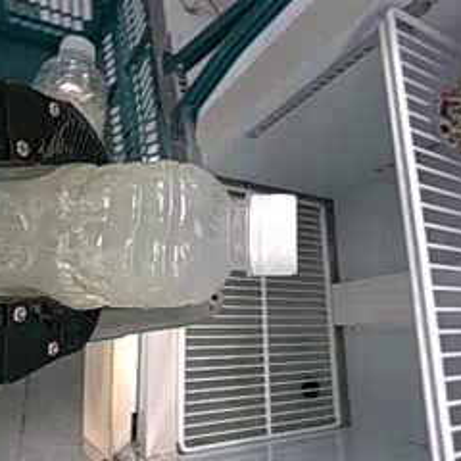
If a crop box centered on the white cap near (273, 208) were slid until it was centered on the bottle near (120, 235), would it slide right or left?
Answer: Left.
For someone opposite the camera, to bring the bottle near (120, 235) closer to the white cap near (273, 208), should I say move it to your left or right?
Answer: Left.
